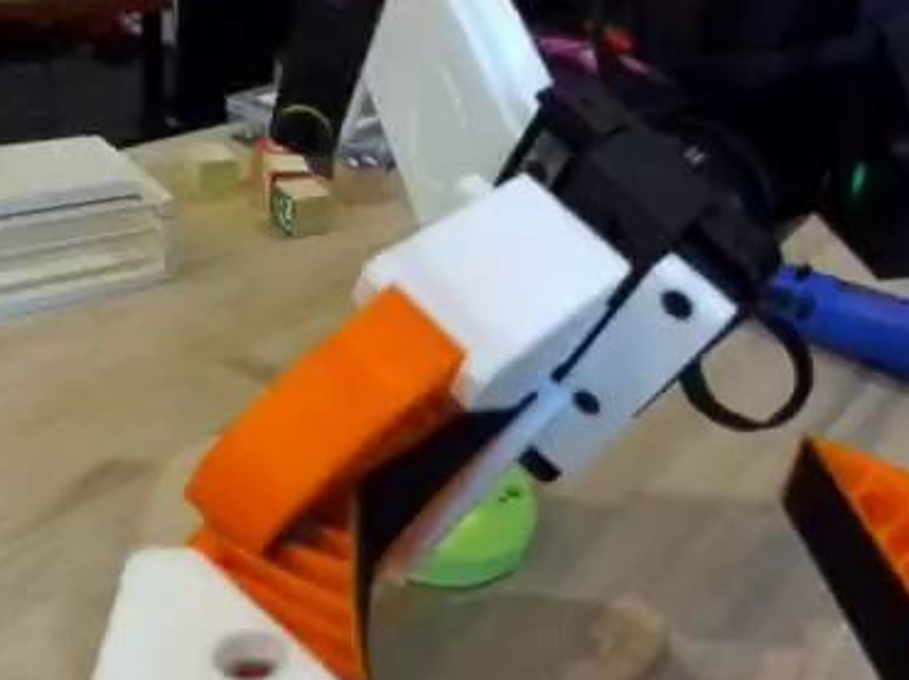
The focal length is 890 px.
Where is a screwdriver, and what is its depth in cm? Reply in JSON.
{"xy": [880, 327], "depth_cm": 55.4}
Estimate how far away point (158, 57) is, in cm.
272.6
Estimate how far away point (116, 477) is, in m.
0.409
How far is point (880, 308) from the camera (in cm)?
55.6
